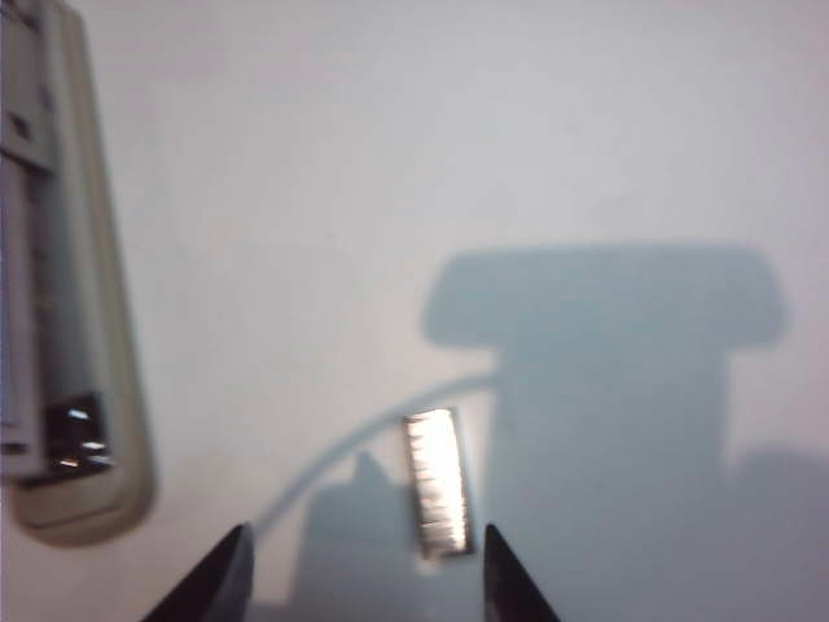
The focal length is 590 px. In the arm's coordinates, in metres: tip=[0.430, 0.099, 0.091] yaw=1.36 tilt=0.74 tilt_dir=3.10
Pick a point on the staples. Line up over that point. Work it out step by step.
Staples: pixel (435, 483)
Spot straight below the gripper: (419, 497)
Offset right in the picture ≈ 0.004 m
Offset up in the picture ≈ 0.003 m
Picture right, in the arm's axes = (cos(yaw), sin(yaw)) = (cos(1.36), sin(1.36)) = (0.209, 0.978)
Picture up, in the arm's axes = (-sin(yaw), cos(yaw)) = (-0.978, 0.209)
Move = offset right × picture right + offset up × picture up = 0.004 × (0.209, 0.978) + 0.003 × (-0.978, 0.209) = (-0.002, 0.005) m
Target = tip + move = (0.430, 0.099) + (-0.002, 0.005) = (0.428, 0.104) m
Distance to move = √((-0.002)² + 0.005²) = 0.005 m
Lined up before the move (within 0.02 m)? 0.005 < 0.02, so yes
